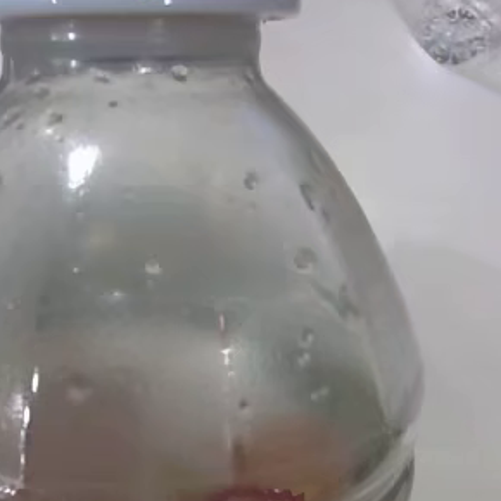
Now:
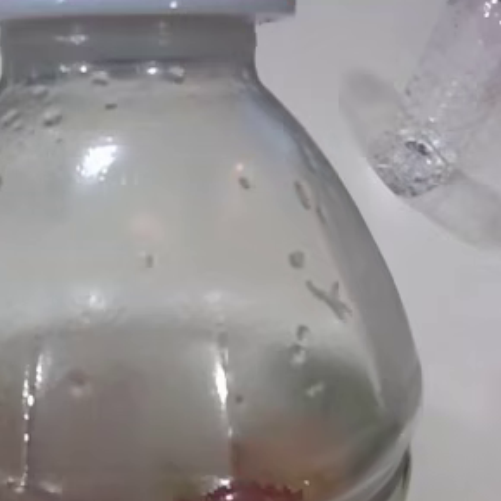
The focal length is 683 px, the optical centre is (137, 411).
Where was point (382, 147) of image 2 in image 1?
[425, 19]
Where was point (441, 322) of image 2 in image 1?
[482, 177]
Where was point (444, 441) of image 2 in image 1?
[482, 283]
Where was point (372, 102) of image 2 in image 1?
out of view
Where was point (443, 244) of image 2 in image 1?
[487, 106]
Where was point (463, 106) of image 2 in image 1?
out of view
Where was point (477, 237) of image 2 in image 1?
out of view
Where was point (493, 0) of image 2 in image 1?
out of view
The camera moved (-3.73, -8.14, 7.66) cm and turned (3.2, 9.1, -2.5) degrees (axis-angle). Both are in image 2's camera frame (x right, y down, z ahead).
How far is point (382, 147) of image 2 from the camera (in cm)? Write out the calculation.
Same point in image 1: (425, 19)
Lens distortion: too large to triangulate
Depth by eye ≈ 59.7 cm
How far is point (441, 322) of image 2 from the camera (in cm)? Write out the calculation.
Same point in image 1: (482, 177)
Lens distortion: too large to triangulate
Depth by eye ≈ 53.6 cm
